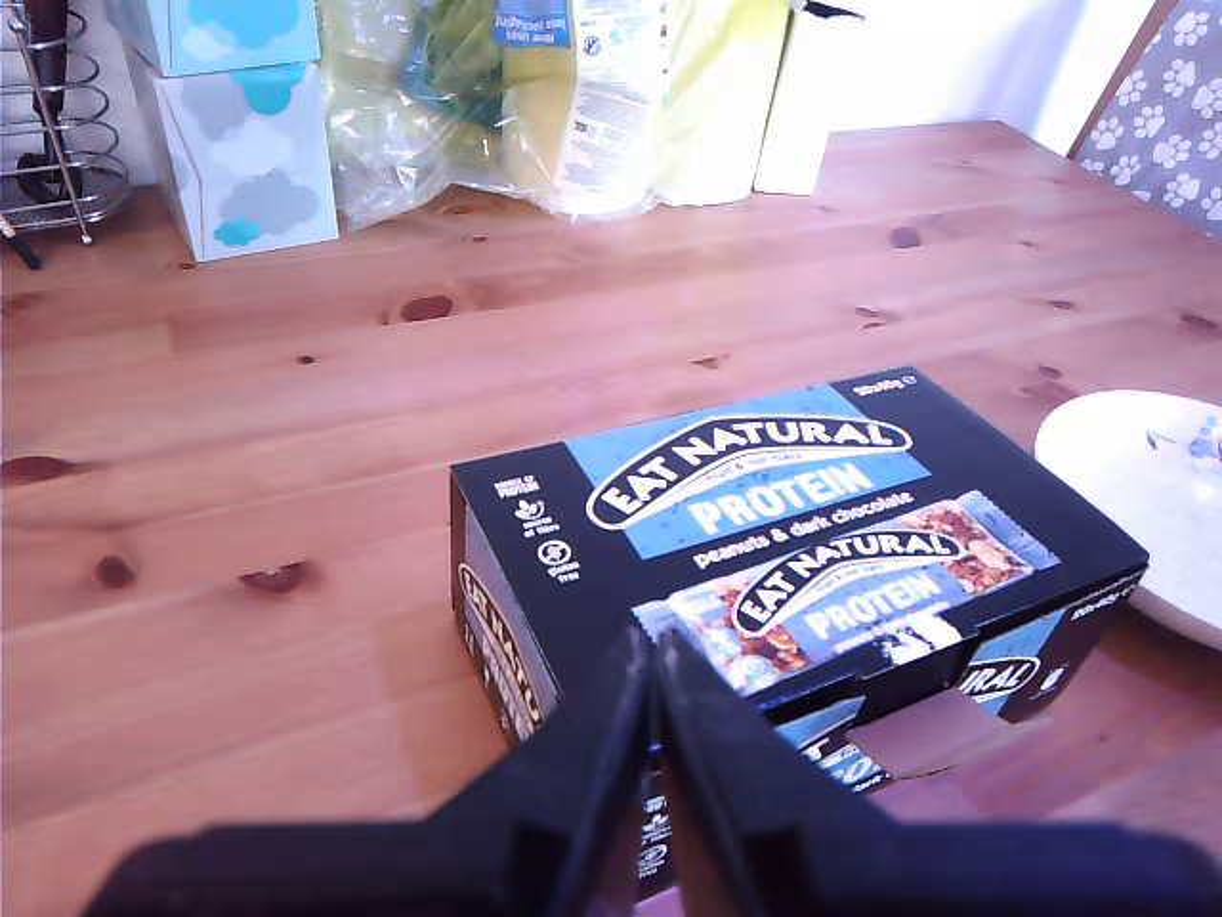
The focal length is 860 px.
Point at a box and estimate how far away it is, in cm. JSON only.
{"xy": [184, 37], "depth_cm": 51.9}
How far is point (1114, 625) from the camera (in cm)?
42.7
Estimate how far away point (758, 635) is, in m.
0.283
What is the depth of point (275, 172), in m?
0.592
